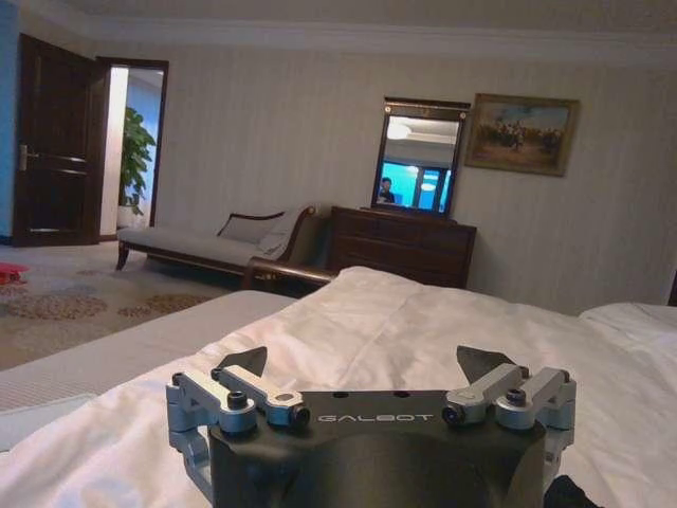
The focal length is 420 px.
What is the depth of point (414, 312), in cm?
118.6
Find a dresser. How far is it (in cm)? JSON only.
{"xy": [402, 246], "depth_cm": 321.0}
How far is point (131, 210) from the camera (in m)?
5.247
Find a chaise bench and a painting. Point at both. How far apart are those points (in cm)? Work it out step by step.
Chaise bench: pixel (212, 246), depth ≈ 345.9 cm
Painting: pixel (522, 133), depth ≈ 334.0 cm
Difference across the image ≈ 268.0 cm
Depth difference = 345.9 − 334.0 = 11.9 cm
Total distance = √(difference across the image² + depth difference²) = √(268.0² + 11.9²) = 268.3 cm
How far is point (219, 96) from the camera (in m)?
3.990
